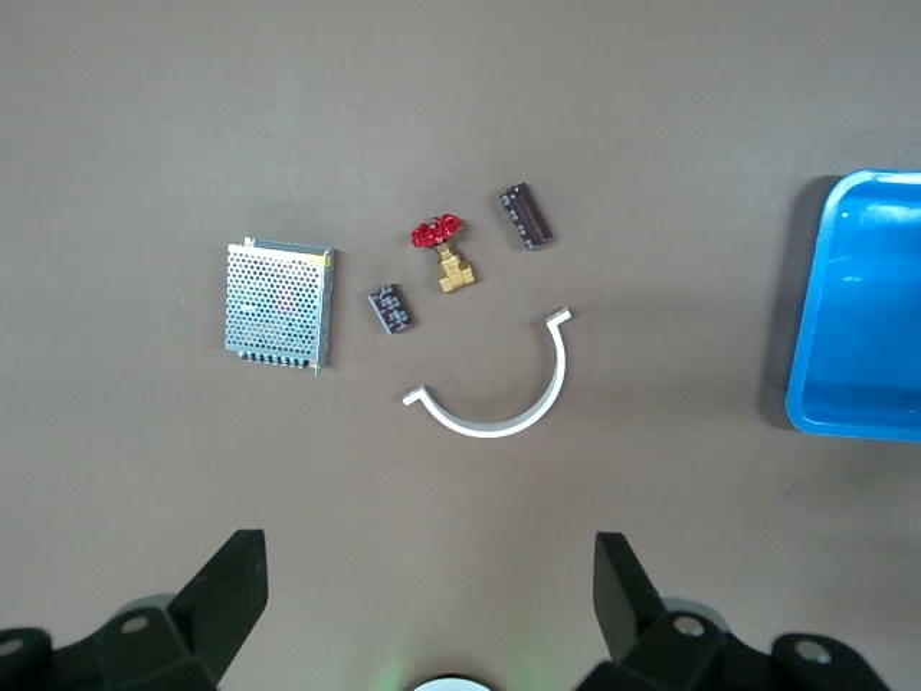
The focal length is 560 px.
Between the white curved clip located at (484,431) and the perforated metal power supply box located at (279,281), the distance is 26.3 cm.
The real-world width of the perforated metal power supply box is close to 10.4 cm.
